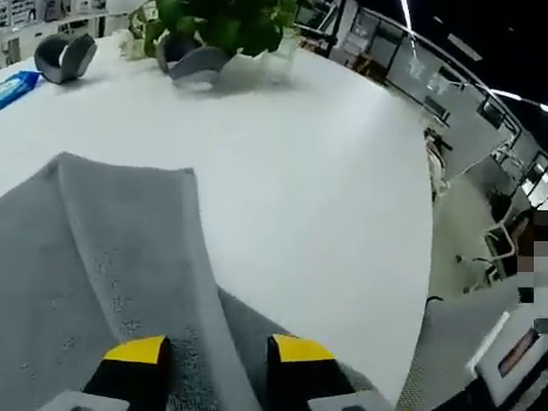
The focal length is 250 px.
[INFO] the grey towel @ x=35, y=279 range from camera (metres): 0.11
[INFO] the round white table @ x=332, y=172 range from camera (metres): 0.34
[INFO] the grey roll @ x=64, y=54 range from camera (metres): 0.27
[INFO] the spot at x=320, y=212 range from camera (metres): 0.27
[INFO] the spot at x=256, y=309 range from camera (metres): 0.17
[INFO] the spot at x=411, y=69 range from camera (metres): 4.82
